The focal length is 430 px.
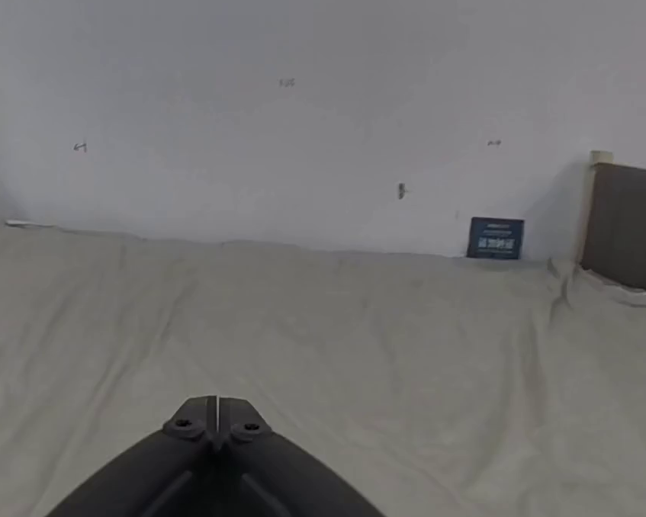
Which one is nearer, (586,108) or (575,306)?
(575,306)

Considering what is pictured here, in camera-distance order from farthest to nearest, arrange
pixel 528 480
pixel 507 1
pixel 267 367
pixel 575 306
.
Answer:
pixel 507 1, pixel 575 306, pixel 267 367, pixel 528 480

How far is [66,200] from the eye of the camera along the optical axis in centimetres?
120.5

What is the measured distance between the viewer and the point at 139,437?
405 mm

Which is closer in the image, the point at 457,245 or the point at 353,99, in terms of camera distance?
the point at 353,99

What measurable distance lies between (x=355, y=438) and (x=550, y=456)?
0.228 meters

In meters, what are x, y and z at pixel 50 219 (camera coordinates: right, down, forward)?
(-0.889, -0.114, 1.223)

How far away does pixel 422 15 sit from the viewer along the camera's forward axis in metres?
1.082

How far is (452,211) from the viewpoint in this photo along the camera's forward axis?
123.4 cm

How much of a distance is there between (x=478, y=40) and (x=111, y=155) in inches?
45.10

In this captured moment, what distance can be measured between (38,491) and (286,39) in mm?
1157

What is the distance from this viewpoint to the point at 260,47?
1098 mm

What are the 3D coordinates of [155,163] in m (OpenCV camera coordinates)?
(-0.486, -0.278, 1.182)

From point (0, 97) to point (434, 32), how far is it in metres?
1.416

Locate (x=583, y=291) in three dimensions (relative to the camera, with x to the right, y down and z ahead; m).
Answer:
(0.602, 0.087, 0.899)

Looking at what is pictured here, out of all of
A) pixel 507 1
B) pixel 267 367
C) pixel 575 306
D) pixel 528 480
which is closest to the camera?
pixel 528 480

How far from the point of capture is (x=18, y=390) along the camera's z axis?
0.416 metres

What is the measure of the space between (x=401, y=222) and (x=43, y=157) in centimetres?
114.8

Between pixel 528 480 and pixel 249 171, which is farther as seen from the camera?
pixel 249 171

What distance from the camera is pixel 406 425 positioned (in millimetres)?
489

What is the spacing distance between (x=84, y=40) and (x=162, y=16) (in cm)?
27.1

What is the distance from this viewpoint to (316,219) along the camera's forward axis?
1234mm

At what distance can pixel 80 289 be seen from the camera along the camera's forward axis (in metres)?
0.725
